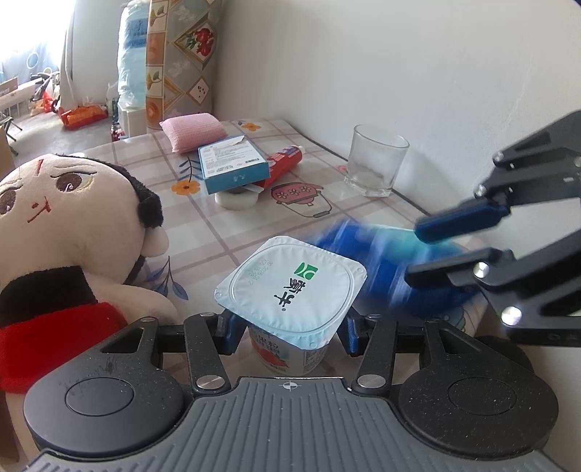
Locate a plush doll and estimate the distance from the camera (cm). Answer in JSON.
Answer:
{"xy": [65, 225], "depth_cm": 10.1}

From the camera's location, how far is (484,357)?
0.06 m

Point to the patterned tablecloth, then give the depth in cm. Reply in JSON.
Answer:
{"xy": [225, 232], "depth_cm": 25.1}

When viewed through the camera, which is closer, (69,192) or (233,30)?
(69,192)

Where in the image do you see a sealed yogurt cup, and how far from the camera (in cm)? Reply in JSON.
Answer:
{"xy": [291, 287], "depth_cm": 12.4}

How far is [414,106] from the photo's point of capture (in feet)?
1.04

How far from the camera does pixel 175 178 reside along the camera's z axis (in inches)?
12.26

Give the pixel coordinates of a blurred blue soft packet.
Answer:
[374,261]

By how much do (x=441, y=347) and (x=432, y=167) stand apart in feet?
1.06

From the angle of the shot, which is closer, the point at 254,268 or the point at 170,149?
the point at 254,268

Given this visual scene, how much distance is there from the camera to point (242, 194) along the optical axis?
0.920ft

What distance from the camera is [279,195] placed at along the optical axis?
0.31m

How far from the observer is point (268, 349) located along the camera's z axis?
4.71 inches

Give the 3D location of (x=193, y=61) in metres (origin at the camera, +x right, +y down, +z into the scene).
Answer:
(-0.254, -0.457, 0.555)

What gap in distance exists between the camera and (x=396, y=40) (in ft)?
0.95

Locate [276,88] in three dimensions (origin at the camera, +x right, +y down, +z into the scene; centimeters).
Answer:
(-3.4, -31.9, 51.4)

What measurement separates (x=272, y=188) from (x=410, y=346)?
0.871ft

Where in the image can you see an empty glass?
(376, 160)

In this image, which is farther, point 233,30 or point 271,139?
point 233,30

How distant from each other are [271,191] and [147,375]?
274 mm

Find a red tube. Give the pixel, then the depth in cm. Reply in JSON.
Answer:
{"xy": [287, 162], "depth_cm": 34.4}

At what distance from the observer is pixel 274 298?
11.8 cm

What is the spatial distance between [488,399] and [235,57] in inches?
30.23
